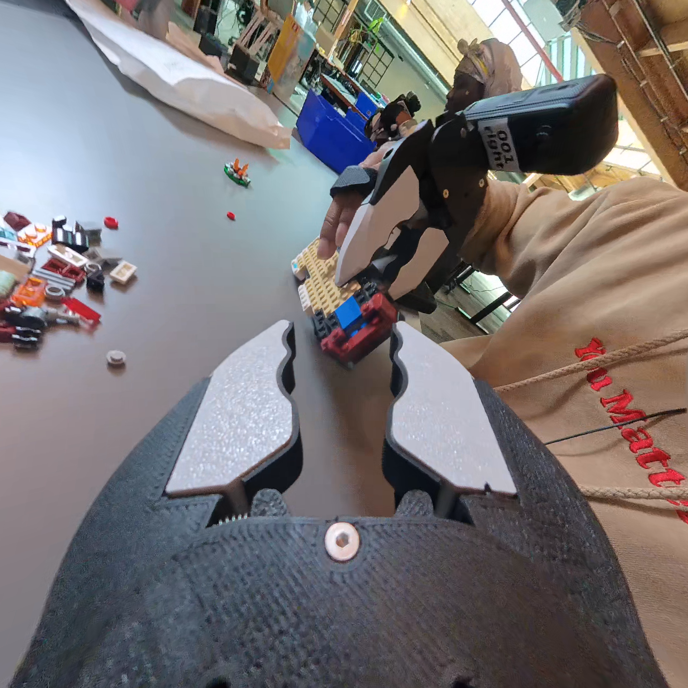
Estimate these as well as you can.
Operator: distance the tabletop at (x=167, y=167) and the surface at (x=476, y=10)
Robot: It's about 7.092 meters.
Operator: What's the depth of the surface at (x=473, y=332) in this frame?
Robot: The depth is 3.306 meters.
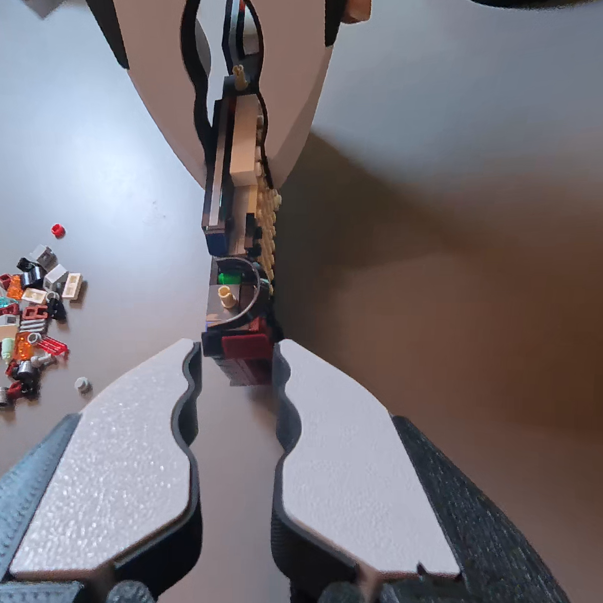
Operator: distance the surface at (x=455, y=573) and the grey table at (x=492, y=254)
Robot: It's about 0.175 meters.
Operator: What's the depth of the grey table at (x=492, y=254) in this frame?
Robot: The depth is 0.214 meters.
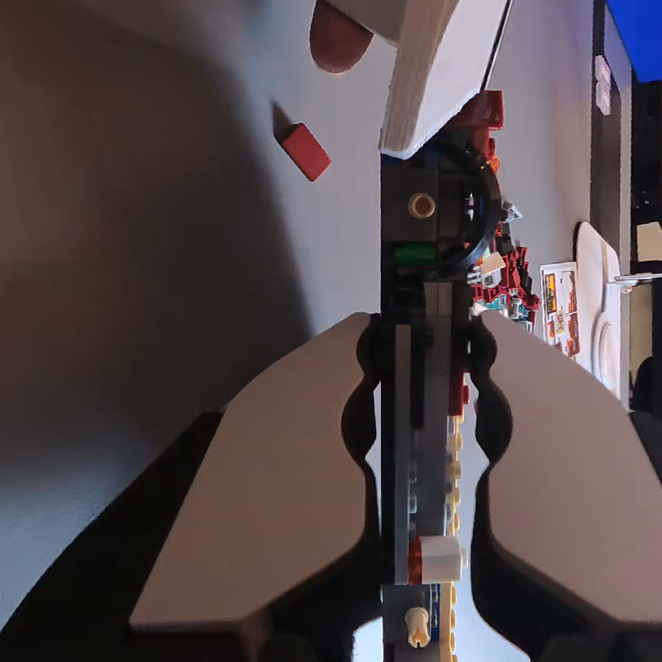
Operator: distance the surface at (x=237, y=424) and the surface at (x=543, y=329)
Robot: It's about 0.313 meters.
Operator: What's the depth of the surface at (x=205, y=345) in this frame?
Robot: The depth is 0.151 meters.
